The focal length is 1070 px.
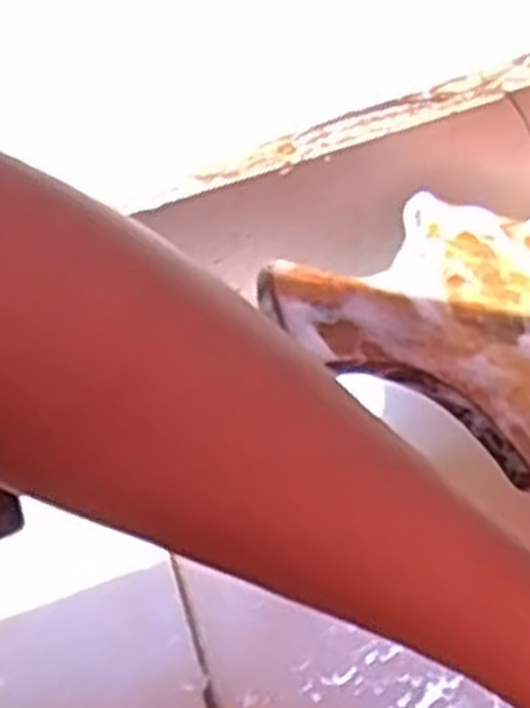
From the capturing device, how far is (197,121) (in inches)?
27.58

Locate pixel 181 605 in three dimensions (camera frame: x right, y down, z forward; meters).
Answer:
(-0.046, 0.139, 0.611)

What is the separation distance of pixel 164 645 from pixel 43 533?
0.337 ft

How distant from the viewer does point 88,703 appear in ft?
1.944

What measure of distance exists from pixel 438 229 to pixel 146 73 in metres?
0.251

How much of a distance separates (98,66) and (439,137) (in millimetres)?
248

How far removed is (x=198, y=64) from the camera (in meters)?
0.685

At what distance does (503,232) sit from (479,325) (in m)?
0.081

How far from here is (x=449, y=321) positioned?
19.25 inches

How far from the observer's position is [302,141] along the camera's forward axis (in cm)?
51.0

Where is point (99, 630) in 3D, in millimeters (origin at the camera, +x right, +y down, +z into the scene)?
(-89, 151, 610)

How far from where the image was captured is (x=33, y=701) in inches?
23.51

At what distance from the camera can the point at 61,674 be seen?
601 millimetres

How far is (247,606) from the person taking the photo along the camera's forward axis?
603 millimetres

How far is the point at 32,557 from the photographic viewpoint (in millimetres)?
639

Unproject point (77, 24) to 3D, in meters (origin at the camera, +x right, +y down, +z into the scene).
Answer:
(-0.113, -0.200, 0.657)

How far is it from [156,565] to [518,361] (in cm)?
24.6

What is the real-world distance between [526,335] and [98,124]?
327 mm
